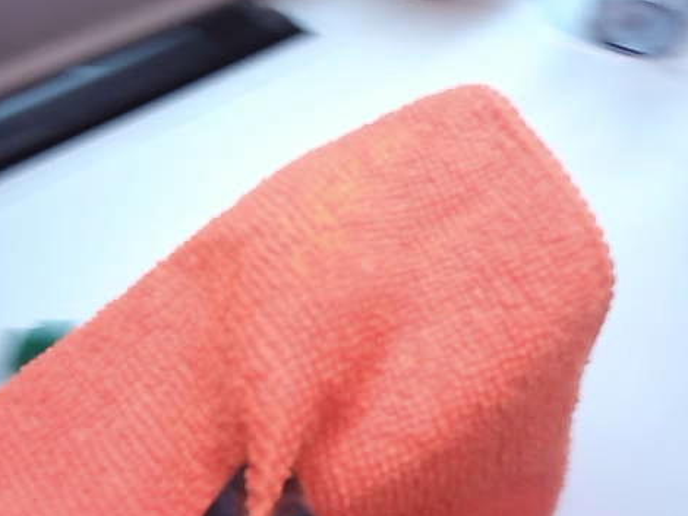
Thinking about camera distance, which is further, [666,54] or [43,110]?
[666,54]

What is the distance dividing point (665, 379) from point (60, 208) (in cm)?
28.3

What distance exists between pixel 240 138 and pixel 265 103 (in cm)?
3.1

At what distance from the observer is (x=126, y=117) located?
1.181ft

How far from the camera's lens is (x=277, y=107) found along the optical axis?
0.368 meters

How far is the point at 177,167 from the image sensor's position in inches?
13.36

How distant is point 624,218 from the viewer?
32.9cm

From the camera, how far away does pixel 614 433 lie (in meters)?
0.265

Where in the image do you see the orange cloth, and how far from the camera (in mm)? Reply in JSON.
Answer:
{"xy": [344, 363], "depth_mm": 107}

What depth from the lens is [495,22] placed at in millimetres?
421

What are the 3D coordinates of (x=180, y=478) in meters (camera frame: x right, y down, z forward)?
(-0.025, 0.034, 0.104)

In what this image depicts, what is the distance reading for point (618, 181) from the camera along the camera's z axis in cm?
34.3

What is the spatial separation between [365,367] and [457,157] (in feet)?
0.142

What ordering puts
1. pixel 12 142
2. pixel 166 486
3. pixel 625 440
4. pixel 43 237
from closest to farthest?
pixel 166 486, pixel 625 440, pixel 43 237, pixel 12 142

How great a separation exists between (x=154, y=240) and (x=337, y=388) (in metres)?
0.226

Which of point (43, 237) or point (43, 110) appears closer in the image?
point (43, 237)

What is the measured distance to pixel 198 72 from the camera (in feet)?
1.263

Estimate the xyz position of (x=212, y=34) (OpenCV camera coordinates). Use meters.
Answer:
(-0.081, -0.139, 0.407)
